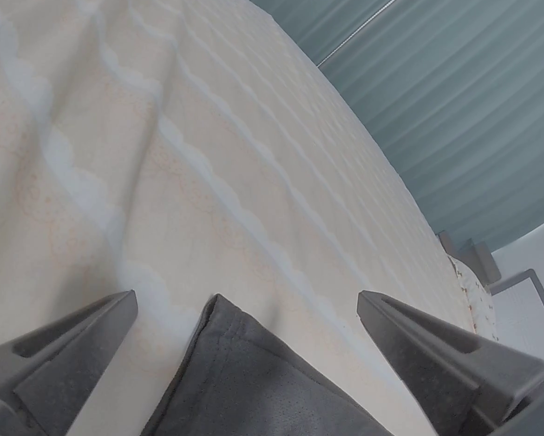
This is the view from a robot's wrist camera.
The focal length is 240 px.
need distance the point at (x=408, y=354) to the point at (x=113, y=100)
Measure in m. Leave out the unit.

0.175

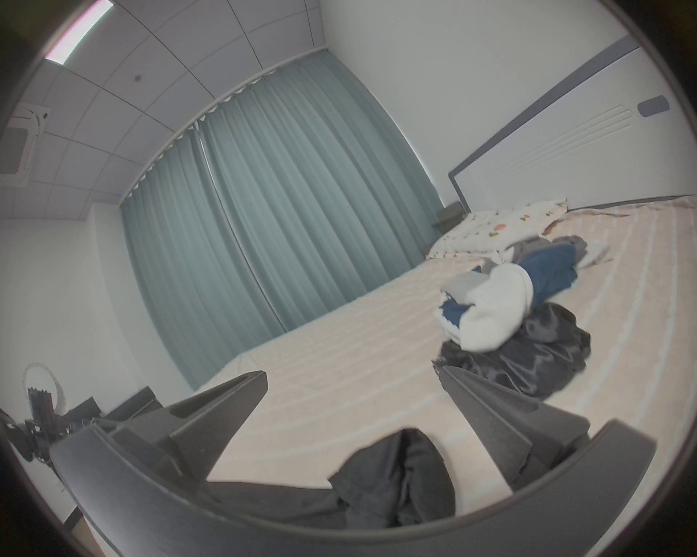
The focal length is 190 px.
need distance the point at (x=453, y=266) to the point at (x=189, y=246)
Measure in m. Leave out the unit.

2.183

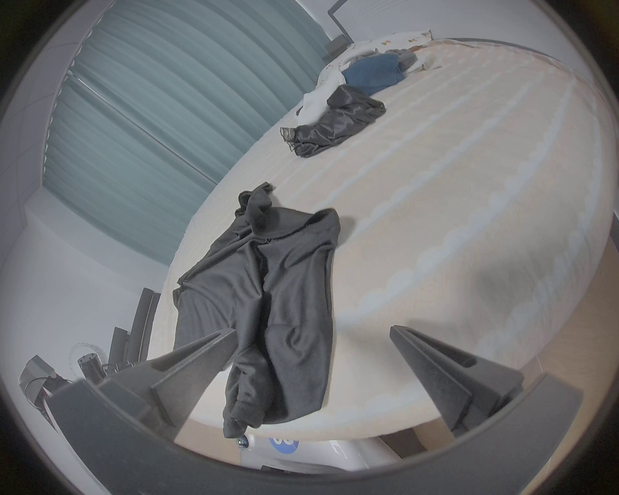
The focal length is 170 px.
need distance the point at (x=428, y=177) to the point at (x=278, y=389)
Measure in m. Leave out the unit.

0.264

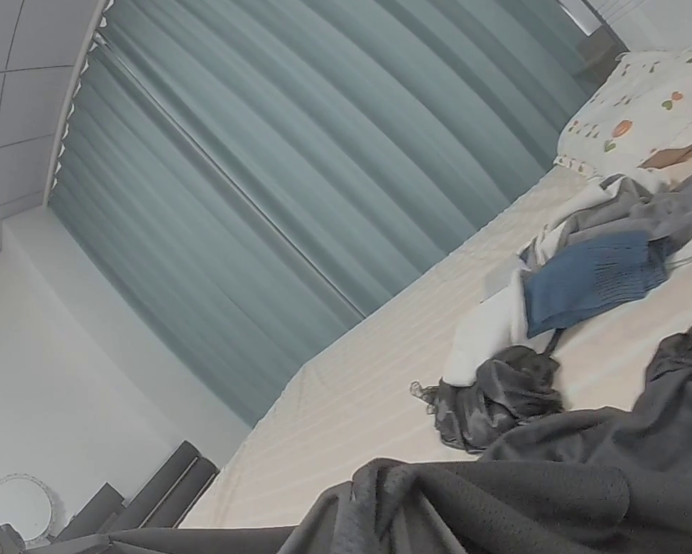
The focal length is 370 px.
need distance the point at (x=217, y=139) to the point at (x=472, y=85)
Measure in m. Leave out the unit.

1.363

